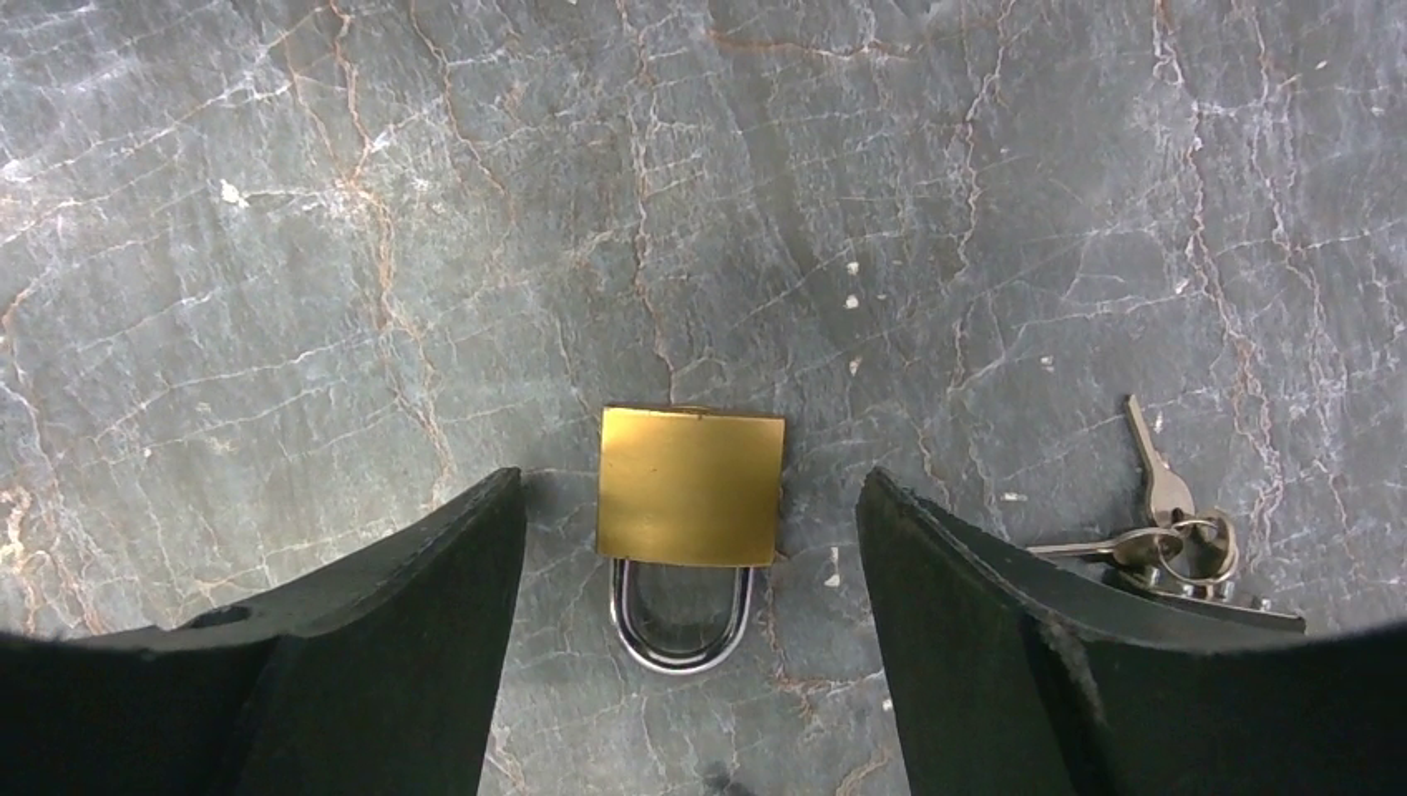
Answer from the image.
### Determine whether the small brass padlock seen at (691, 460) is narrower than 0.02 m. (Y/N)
N

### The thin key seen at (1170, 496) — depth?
approx. 0.155 m

